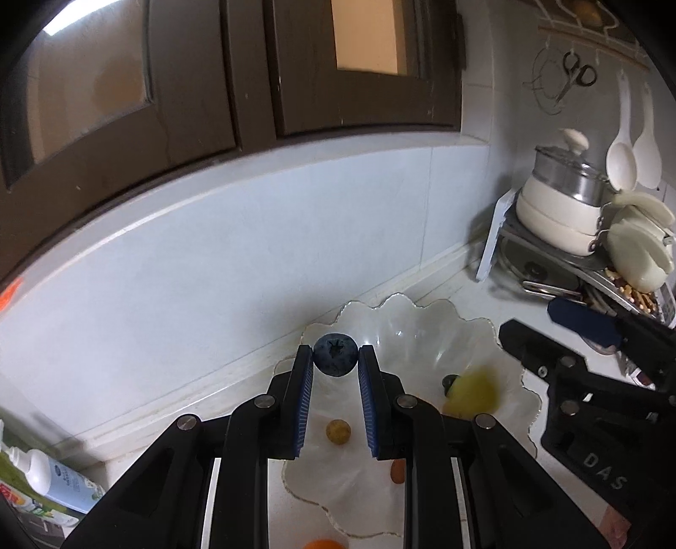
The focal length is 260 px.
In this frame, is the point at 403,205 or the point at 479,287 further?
the point at 479,287

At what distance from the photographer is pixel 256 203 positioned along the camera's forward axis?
0.200 m

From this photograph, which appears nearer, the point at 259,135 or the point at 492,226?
the point at 259,135

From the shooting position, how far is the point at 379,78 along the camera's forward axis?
252mm

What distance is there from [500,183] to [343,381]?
1.616ft

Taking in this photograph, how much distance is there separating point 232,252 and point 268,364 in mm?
147

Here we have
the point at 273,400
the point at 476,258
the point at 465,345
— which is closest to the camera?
the point at 273,400

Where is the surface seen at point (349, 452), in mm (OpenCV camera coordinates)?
(16, 176, 236)

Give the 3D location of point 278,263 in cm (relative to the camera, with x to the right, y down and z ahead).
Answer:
(-5.4, -2.2, 24.5)

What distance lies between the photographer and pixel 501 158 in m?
0.394

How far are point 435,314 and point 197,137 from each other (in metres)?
0.338

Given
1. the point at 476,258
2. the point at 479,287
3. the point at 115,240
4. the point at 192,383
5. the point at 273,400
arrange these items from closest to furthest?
the point at 273,400, the point at 115,240, the point at 192,383, the point at 479,287, the point at 476,258

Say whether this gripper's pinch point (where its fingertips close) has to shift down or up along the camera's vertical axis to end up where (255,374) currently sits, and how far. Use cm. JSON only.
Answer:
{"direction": "down", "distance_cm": 6.8}

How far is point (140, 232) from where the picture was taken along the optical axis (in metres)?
0.152

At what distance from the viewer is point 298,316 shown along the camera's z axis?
0.979ft

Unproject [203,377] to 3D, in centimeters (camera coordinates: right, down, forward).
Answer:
(-15.1, 10.4, 25.9)

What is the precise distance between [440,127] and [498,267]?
307mm

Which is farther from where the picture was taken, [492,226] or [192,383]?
[492,226]

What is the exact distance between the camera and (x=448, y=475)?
4.4 centimetres

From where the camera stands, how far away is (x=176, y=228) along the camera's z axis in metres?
0.169

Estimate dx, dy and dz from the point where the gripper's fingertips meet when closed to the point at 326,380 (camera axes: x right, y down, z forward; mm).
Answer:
(-10, 75, 160)

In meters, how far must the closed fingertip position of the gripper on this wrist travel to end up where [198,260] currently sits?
0.142

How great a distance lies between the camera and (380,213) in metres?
0.289

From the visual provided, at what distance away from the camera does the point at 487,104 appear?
12.19 inches

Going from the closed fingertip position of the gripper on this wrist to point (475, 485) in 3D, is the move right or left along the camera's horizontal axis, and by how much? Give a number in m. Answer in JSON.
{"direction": "right", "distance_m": 0.036}

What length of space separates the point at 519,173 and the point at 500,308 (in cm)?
34.3

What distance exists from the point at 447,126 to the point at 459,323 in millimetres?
338
